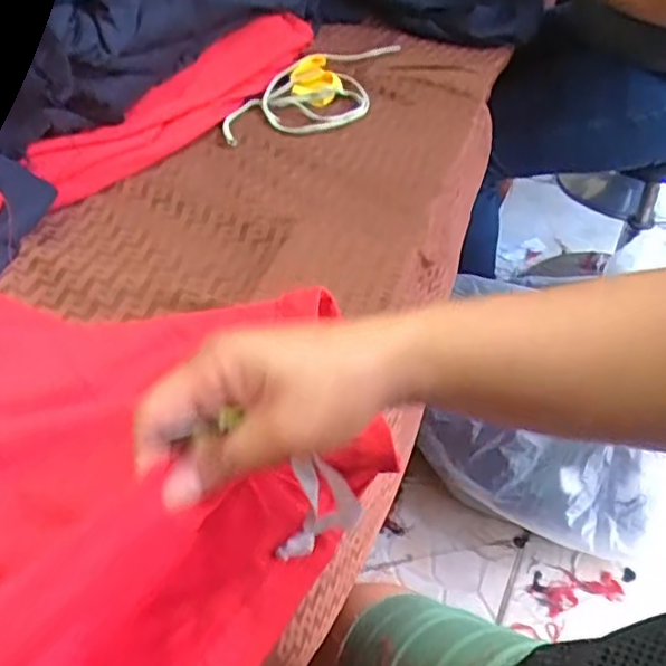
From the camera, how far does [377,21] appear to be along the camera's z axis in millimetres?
927

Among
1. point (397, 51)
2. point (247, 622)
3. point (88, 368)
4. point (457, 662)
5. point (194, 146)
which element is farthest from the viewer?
point (397, 51)

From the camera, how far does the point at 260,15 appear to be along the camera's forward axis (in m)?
0.760

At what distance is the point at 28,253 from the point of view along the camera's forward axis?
0.511 meters

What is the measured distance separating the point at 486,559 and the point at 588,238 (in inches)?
35.86

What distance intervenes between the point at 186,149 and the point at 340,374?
1.501 feet

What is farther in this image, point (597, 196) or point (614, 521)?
point (597, 196)

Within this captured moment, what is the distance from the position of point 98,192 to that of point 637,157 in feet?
2.780

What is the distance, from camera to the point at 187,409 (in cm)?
28.2

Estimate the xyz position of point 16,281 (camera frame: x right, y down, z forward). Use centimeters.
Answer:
(-22.8, -3.7, 49.4)

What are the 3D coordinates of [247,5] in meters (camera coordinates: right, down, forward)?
(-0.093, -0.357, 0.749)

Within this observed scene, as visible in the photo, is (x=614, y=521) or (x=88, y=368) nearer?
(x=88, y=368)

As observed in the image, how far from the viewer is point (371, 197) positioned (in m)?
0.589

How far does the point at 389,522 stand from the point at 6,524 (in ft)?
2.759

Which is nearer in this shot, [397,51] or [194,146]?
[194,146]

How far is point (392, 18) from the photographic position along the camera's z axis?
35.70 inches

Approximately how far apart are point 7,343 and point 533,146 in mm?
981

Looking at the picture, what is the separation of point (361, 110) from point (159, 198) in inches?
9.64

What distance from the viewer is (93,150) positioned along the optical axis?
0.604 meters

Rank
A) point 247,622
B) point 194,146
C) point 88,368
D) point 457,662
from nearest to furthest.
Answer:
point 247,622 < point 88,368 < point 457,662 < point 194,146

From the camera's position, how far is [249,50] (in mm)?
755

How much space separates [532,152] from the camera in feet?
3.905

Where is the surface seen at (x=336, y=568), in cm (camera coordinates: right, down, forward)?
(0.3, 16.5, 48.4)
